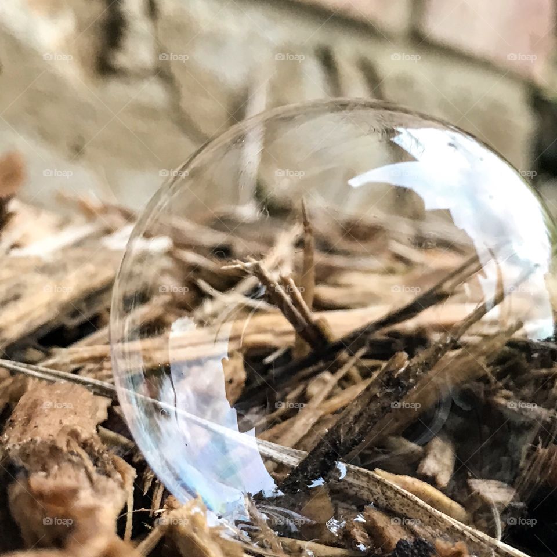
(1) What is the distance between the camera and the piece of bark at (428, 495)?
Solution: ~4.4 in
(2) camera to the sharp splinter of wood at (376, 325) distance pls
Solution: ~5.3 in
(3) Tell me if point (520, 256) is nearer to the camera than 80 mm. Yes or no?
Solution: no
